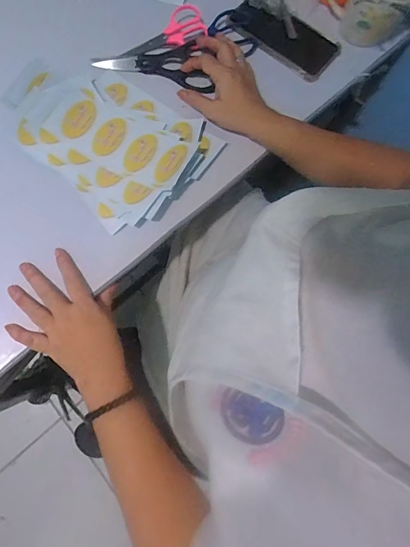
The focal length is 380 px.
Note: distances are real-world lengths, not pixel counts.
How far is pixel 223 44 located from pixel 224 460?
48.0 centimetres

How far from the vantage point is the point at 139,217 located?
1.524 ft

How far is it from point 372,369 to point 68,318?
0.31 metres

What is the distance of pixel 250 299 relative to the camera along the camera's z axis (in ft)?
1.06

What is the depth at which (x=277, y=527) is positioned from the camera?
24.5 centimetres

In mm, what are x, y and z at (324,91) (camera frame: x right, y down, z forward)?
(190, -304, 623)

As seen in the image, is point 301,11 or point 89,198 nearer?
point 89,198

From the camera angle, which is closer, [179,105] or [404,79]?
[179,105]

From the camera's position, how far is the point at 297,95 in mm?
632

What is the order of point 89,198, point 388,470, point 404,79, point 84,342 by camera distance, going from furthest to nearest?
point 404,79, point 89,198, point 84,342, point 388,470

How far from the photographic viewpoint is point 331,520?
23.3cm

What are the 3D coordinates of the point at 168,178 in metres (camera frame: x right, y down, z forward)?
(-0.049, -0.124, 0.467)

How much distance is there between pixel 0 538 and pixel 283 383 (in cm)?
116.1

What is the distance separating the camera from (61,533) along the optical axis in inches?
44.30

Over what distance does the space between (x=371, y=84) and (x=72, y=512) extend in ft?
4.21

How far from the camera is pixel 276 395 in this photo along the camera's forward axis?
26.5cm

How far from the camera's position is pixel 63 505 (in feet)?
3.75

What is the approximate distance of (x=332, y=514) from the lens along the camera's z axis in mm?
234

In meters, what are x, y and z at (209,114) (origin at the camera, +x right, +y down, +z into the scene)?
(0.004, -0.221, 0.499)

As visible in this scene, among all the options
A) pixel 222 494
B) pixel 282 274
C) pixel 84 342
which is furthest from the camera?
pixel 84 342

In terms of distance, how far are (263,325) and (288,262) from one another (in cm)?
5.1

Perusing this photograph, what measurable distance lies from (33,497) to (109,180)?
103.7 centimetres

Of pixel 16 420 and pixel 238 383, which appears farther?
pixel 16 420
